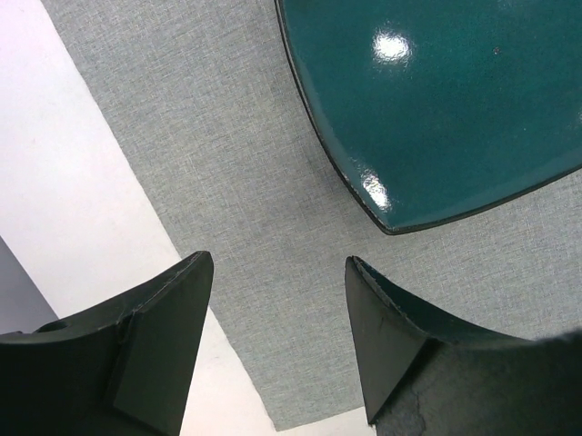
**what is distance of point x=244, y=268 to the camera
Use mm.**
274

**please estimate depth for point x=379, y=282
Use mm.**
109

**100 millimetres — is point x=329, y=21 closer than that to the camera? (Y/N)**
N

